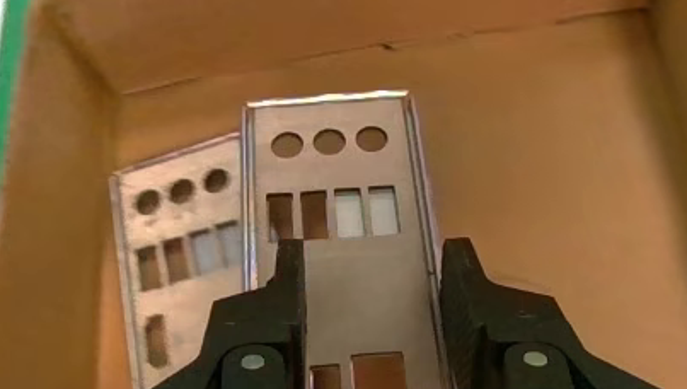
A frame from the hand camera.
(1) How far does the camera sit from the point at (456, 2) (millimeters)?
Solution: 248 mm.
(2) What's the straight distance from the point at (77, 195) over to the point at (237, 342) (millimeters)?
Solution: 132 mm.
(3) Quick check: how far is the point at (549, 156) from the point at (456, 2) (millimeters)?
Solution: 59 mm.
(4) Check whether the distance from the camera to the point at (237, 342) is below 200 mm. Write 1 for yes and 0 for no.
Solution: 1
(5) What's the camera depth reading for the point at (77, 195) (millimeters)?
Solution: 238 mm.
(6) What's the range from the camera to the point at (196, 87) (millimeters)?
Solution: 271 mm.
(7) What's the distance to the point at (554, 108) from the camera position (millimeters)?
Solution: 245 mm.
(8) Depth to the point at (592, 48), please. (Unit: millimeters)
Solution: 252 mm.
